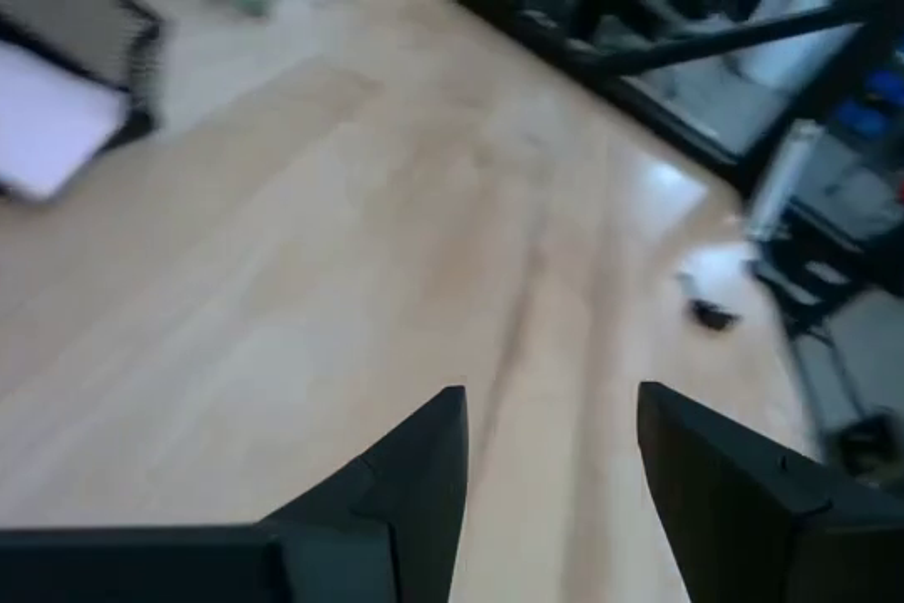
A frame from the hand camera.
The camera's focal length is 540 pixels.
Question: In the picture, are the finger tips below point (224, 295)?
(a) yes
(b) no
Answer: a

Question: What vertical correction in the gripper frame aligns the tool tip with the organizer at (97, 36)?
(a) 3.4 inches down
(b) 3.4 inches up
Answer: b

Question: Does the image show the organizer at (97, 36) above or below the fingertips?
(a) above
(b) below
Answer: a

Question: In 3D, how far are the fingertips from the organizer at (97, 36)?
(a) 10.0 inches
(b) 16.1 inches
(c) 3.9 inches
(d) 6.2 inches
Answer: a

